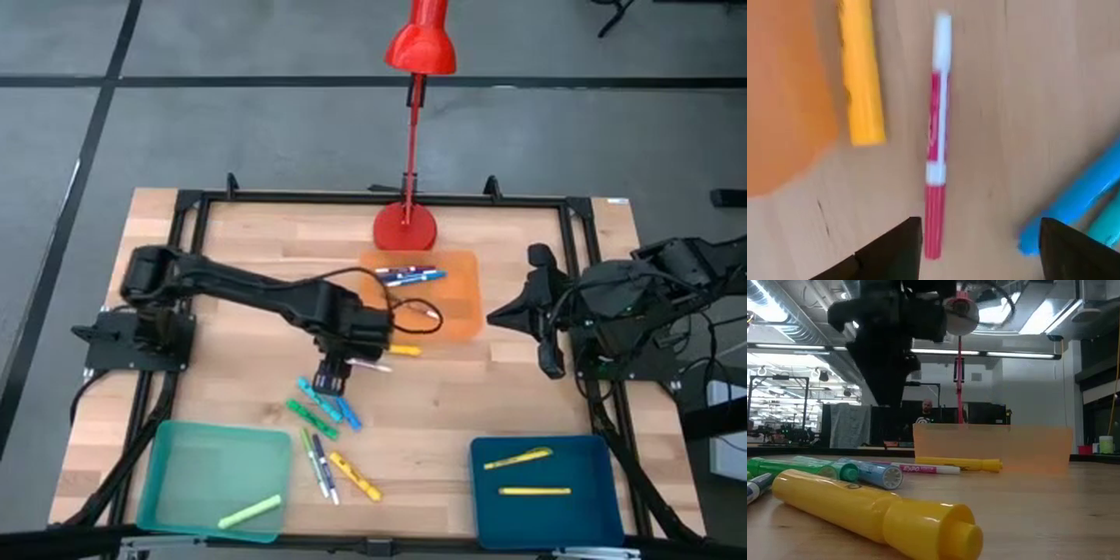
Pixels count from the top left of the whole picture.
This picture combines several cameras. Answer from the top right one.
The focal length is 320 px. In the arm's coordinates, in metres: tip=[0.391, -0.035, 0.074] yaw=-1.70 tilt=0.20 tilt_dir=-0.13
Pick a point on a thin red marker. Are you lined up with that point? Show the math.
Thin red marker: at (935, 146)
Going straight down, the gripper lands at: (968, 191)
Offset right in the picture ≈ -0.018 m
Offset up in the picture ≈ 0.027 m
Picture right, in the arm's axes = (cos(yaw), sin(yaw)) = (cos(-1.70), sin(-1.70)) = (-0.129, -0.992)
Picture up, in the arm's axes = (-sin(yaw), cos(yaw)) = (0.992, -0.129)
Move = offset right × picture right + offset up × picture up = -0.018 × (-0.129, -0.992) + 0.027 × (0.992, -0.129) = (0.029, 0.014) m
Goal = tip + move = (0.391, -0.035) + (0.029, 0.014) = (0.420, -0.021) m
Distance to move = √(0.029² + 0.014²) = 0.032 m
Lined up (within 0.02 m)? 0.032 ≥ 0.02, so no
